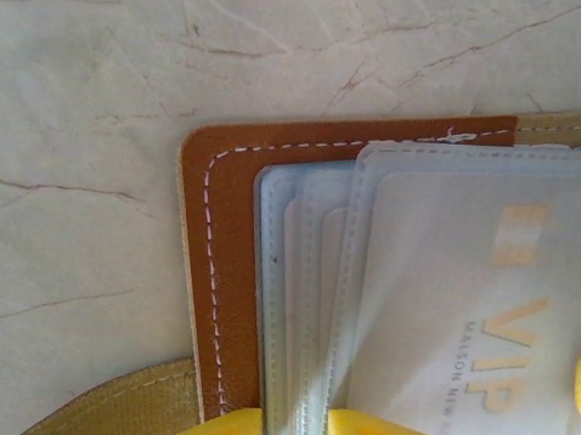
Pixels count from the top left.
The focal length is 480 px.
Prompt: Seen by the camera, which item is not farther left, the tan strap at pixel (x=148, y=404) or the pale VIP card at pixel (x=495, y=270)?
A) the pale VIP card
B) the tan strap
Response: A

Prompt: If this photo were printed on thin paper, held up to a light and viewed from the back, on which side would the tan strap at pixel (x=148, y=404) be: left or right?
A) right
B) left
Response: A

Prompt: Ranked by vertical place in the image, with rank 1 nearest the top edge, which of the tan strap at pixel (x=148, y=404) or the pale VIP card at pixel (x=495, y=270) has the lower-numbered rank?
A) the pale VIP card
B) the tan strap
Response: A

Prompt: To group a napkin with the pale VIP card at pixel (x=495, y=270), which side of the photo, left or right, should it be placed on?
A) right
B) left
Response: A

